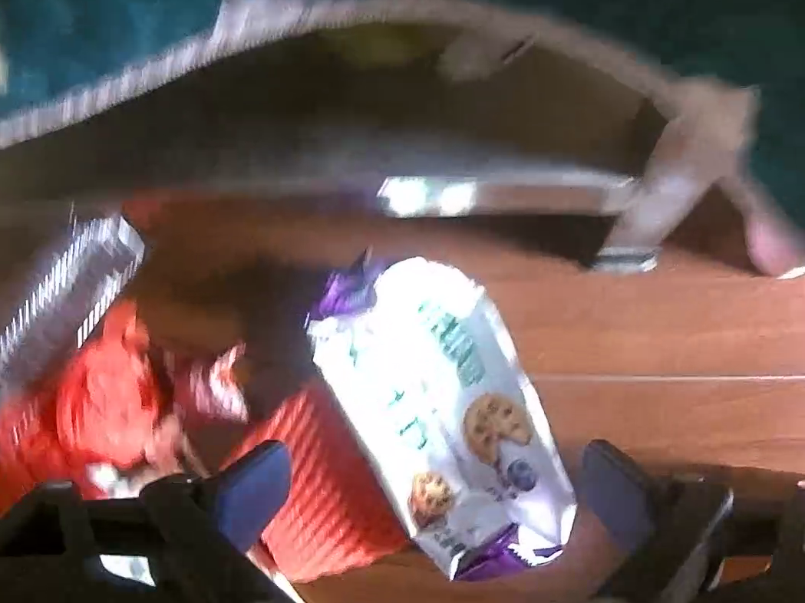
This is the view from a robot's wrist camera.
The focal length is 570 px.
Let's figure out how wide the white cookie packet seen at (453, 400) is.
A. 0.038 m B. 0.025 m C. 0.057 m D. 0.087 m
D
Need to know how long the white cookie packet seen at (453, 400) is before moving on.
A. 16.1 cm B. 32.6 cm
A
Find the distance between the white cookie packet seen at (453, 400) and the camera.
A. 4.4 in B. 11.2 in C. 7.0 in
B
